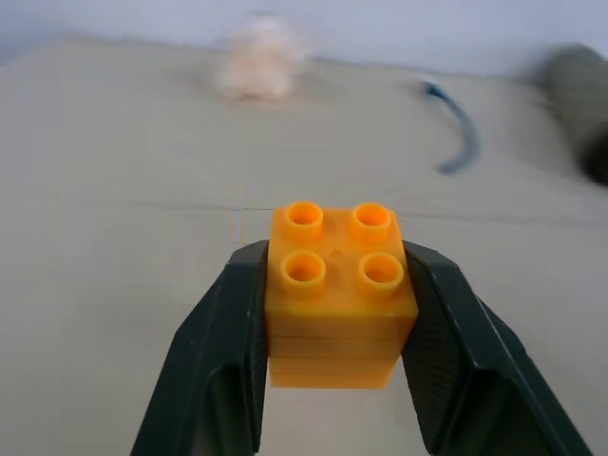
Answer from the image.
| depth to the spot at <206, 307> | 6.7 centimetres |
| the orange block at <334, 294> depth value | 7.7 centimetres |
| sensor-to-spot at <373, 279> distance | 8.2 centimetres |
| the orange block at <334, 294> → the spot at <456, 438> length | 3.3 centimetres |
| lens-to-spot at <436, 442> distance | 6.7 centimetres |
| sensor-to-spot at <469, 306> distance | 6.6 centimetres |
| the spot at <337, 277> depth (from camera) | 8.0 centimetres |
